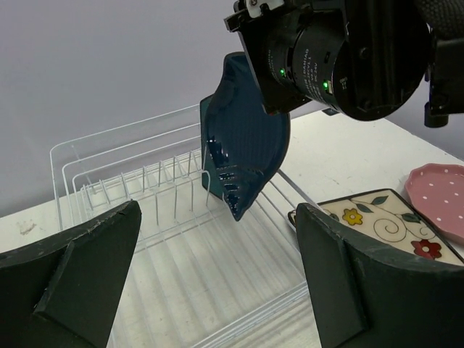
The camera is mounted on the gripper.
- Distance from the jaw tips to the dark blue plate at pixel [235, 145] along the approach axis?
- 19.1 cm
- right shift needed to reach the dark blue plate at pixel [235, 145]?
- yes
